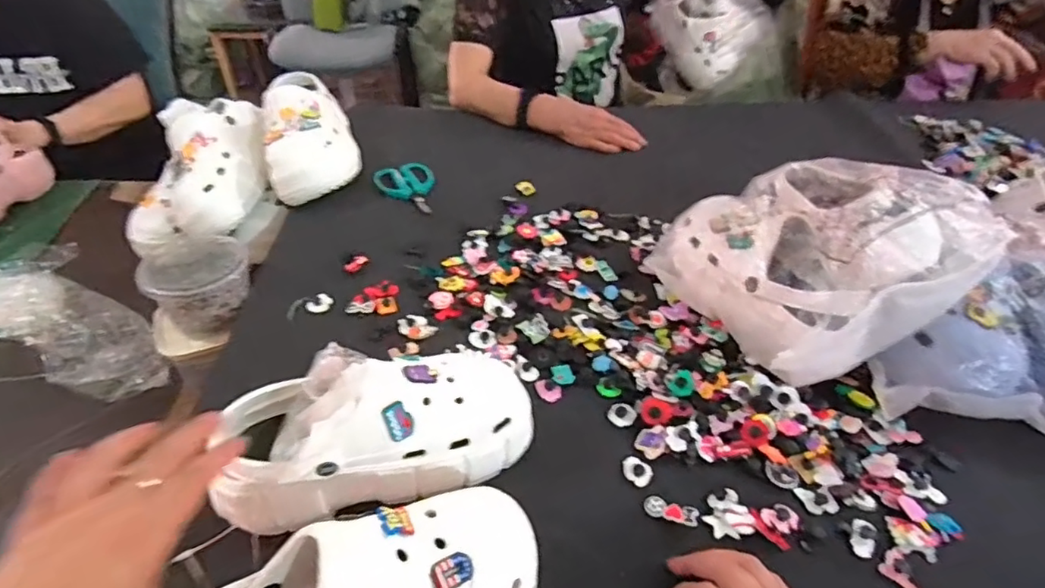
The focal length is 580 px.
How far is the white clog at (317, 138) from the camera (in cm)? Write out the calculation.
Edges: (300, 71), (300, 205)
True span across the view ≈ 20.2 cm
Span in the image = 205 - 71 = 134 px
Distance from the camera = focal length × true span / span in the image = 580 × 20.2 / 134 = 87.4 cm
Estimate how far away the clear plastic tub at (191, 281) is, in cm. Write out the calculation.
Edges: (134, 278), (249, 278)
True span across the view ≈ 13.6 cm
Span in the image = 249 - 134 = 115 px
Distance from the camera = focal length × true span / span in the image = 580 × 13.6 / 115 = 68.6 cm
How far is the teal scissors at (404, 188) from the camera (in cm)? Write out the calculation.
Edges: (373, 181), (431, 207)
True span across the view ≈ 9.3 cm
Span in the image = √((431 - 373)² + (207 - 181)²) = 64 px
Distance from the camera = focal length × true span / span in the image = 580 × 9.3 / 64 = 84.3 cm
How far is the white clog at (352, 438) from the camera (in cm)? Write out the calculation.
Edges: (209, 488), (532, 409)
True span across the view ≈ 26.1 cm
Span in the image = √((532 - 209)² + (488 - 409)²) = 333 px
Distance from the camera = focal length × true span / span in the image = 580 × 26.1 / 333 = 45.5 cm
